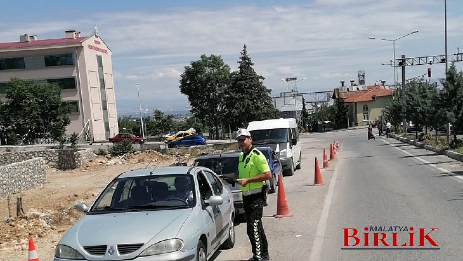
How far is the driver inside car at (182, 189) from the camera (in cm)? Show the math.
Edges: (182, 176), (187, 203)
Physical size: about 38.4 cm
Size in pixels = sqrt((187 - 182)^2 + (203 - 176)^2) = 27 px
Focal length: about 490 px
Depth = focal length * physical size / size in pixels = 490 * 38.4 / 27 = 696.9 cm
